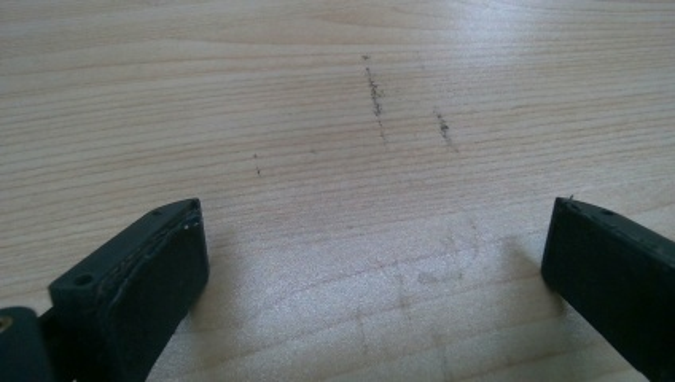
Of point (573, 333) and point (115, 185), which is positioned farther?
point (115, 185)

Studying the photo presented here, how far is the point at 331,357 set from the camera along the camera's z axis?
0.086m

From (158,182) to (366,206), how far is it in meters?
0.066

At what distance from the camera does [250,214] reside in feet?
0.339

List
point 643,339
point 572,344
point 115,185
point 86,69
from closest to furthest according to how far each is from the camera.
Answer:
point 643,339, point 572,344, point 115,185, point 86,69

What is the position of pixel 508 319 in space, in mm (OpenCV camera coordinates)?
(45, 34, 89)

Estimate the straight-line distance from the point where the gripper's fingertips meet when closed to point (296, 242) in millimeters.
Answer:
27

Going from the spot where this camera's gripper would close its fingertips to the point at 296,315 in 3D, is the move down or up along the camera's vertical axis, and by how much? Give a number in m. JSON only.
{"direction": "down", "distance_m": 0.026}

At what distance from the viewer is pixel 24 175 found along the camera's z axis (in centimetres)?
11.0

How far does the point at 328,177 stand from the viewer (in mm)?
109

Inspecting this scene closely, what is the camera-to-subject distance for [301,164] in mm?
111

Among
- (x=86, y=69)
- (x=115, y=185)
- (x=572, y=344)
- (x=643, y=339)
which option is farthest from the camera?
(x=86, y=69)

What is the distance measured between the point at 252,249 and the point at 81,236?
2.00 inches

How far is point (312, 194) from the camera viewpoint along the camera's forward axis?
0.348ft

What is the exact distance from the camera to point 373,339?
87mm

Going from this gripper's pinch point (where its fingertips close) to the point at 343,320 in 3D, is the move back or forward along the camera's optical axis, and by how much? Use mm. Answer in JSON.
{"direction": "back", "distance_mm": 23}

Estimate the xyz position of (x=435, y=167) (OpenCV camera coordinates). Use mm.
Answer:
(32, -7, 110)

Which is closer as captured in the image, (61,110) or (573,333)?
(573,333)

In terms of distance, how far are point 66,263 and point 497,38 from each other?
0.166 meters

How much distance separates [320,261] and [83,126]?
0.096 metres

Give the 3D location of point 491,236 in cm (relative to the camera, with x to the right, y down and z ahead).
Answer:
(4.5, 1.3, 9.9)

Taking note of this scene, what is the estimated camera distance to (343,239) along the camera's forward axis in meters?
0.099

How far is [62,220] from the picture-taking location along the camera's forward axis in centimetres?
10.3

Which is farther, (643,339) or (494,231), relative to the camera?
(494,231)

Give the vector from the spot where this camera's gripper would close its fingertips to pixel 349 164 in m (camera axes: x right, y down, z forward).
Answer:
(-0.006, -0.015, -0.002)

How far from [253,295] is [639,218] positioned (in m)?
0.114

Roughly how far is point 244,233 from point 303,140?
3.6 centimetres
